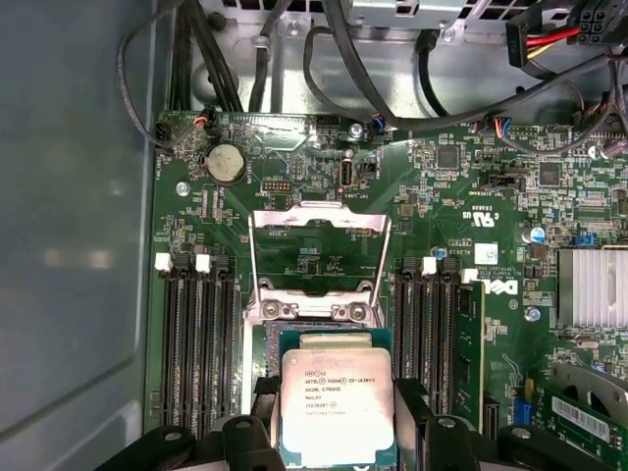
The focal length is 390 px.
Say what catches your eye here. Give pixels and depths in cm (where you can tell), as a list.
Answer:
- cpu cover (320, 218)
- finned heatsink (594, 285): 20.3 cm

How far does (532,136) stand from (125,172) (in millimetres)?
219

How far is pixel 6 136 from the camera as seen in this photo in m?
0.113

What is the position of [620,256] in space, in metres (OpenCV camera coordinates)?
(0.164, 0.009, 0.205)

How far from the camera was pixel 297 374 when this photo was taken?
0.476 ft

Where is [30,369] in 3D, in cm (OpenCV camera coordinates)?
(-9.3, 4.2, 12.6)

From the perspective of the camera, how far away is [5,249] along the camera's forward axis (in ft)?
0.372

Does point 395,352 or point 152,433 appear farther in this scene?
point 395,352

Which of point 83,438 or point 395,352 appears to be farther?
point 395,352

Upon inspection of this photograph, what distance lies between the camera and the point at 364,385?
146 millimetres

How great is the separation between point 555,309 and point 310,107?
18.1 centimetres

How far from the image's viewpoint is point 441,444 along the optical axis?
94 millimetres

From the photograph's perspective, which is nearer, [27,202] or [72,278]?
[27,202]

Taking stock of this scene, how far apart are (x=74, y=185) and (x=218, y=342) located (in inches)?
4.17

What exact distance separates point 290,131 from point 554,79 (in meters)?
0.140

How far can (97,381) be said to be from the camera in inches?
6.56

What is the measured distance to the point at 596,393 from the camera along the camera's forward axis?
0.162 metres

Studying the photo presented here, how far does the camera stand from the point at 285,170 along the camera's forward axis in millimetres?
215
